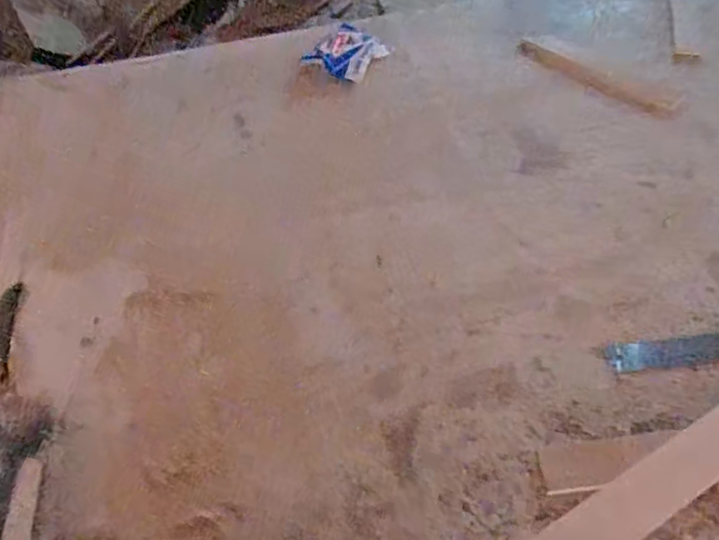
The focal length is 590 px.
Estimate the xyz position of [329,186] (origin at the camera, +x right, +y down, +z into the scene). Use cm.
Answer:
(-5.0, -14.2, 99.6)

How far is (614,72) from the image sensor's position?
1.108 m

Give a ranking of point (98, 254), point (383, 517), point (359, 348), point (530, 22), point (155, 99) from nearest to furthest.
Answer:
point (383, 517)
point (359, 348)
point (98, 254)
point (155, 99)
point (530, 22)

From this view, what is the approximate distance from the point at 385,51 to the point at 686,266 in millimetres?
686

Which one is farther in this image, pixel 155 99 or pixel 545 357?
pixel 155 99

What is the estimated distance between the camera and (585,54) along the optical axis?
1.157 metres

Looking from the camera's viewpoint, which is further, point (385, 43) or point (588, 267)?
point (385, 43)

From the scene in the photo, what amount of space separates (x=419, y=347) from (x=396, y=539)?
0.804 ft

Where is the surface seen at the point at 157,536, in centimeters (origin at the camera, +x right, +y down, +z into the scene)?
(-22.4, 29.6, 65.3)

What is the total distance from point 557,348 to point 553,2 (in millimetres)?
865

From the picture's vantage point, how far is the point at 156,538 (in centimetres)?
65.2

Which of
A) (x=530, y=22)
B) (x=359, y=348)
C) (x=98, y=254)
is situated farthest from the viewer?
(x=530, y=22)

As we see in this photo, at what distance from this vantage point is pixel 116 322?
0.835 meters

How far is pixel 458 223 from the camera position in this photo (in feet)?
3.030

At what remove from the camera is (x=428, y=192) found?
0.973 meters

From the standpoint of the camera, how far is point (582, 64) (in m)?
1.134

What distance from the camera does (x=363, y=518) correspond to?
0.651m

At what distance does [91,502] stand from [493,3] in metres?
1.204

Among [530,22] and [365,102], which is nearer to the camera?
[365,102]

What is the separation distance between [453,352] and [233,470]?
0.312 metres

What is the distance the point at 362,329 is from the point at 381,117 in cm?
46.7

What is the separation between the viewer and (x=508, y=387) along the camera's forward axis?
73.8cm

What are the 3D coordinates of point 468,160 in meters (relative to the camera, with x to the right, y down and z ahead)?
(0.187, -0.189, 1.015)
